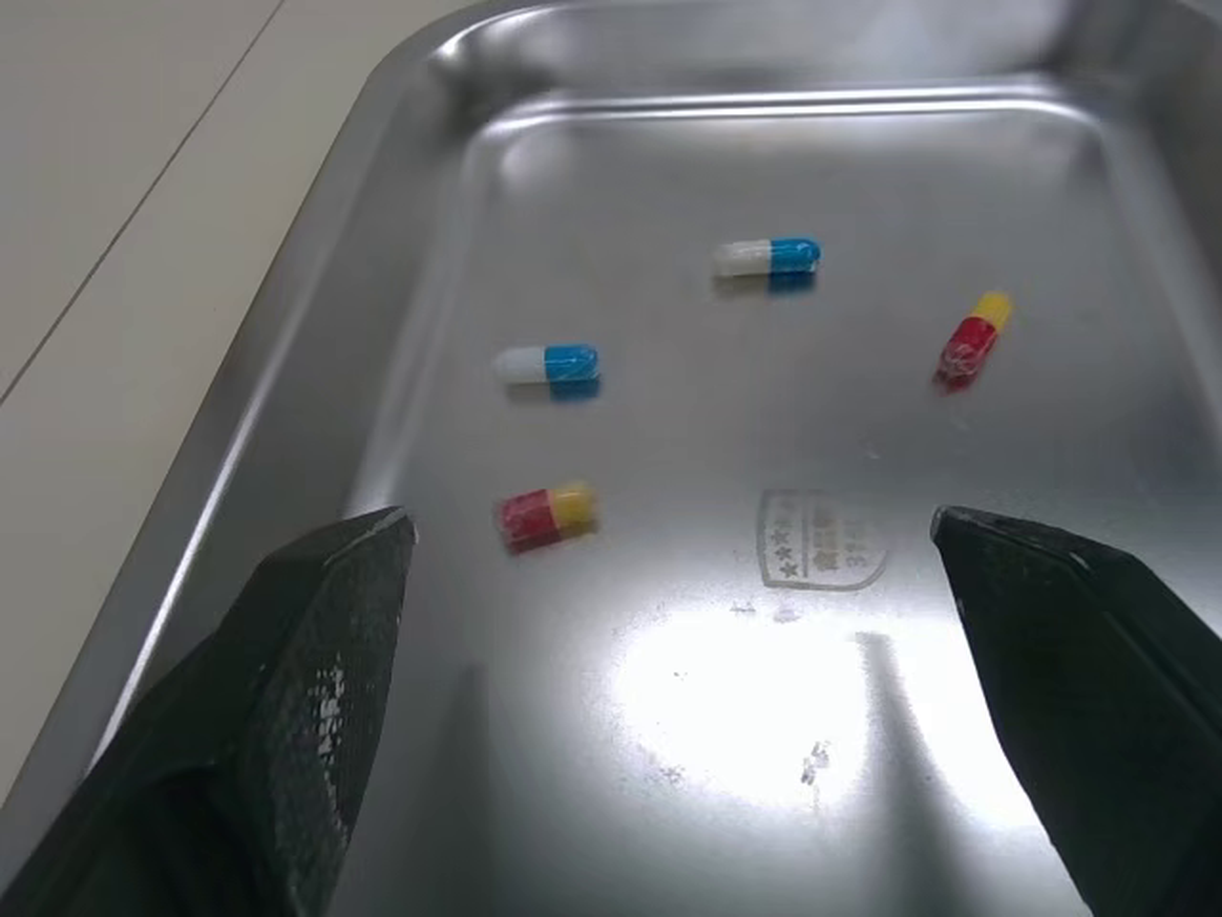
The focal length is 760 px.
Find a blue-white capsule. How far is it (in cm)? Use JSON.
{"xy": [766, 256], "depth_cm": 16.7}
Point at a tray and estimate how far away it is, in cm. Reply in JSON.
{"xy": [646, 721], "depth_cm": 11.9}
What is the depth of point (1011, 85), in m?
0.192
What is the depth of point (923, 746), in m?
0.112
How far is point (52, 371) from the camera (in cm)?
18.6
